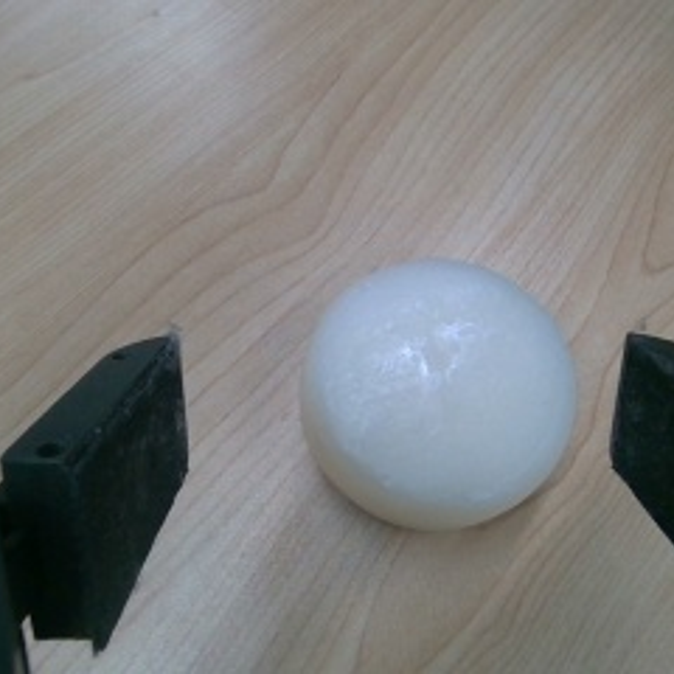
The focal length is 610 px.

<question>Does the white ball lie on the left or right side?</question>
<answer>right</answer>
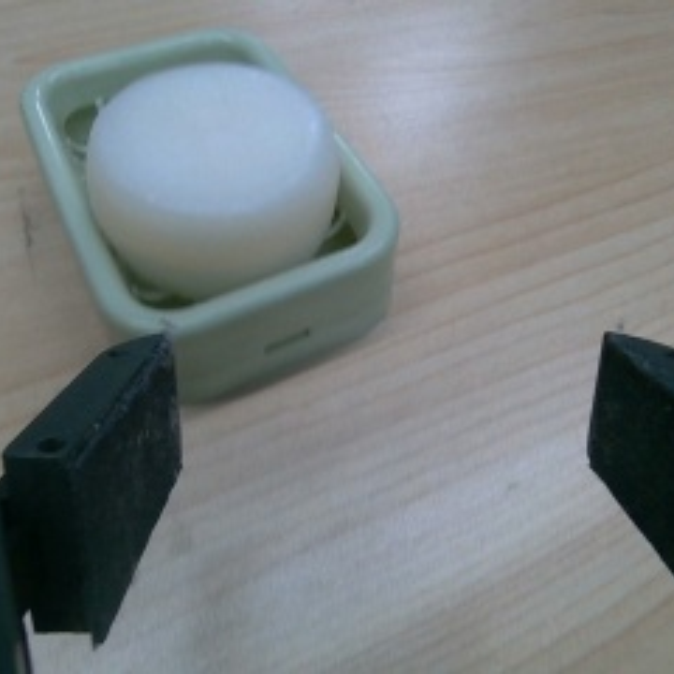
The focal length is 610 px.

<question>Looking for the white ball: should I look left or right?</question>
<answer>left</answer>
